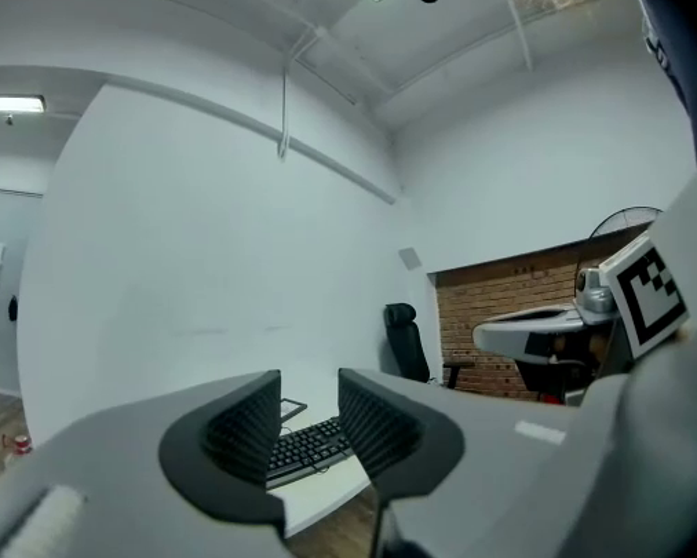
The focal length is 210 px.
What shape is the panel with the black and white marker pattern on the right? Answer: The panel is square.
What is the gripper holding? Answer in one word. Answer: Nothing
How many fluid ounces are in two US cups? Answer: There are 16 US fluid ounces in two US cups.
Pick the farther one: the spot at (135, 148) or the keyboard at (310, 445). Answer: It would be the spot at (135, 148).
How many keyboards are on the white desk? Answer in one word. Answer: One
